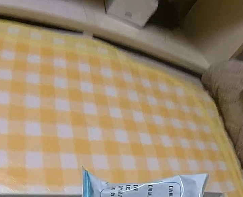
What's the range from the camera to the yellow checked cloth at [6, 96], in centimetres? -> Estimated at 28.4 centimetres.
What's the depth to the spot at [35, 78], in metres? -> Its depth is about 0.325 metres.
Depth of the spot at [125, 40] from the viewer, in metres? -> Estimated at 0.498 metres.
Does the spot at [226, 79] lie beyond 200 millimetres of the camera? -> Yes.
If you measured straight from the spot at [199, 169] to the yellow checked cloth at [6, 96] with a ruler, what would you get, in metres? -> Estimated: 0.296 metres.
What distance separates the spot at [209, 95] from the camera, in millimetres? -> Depth: 546 millimetres.
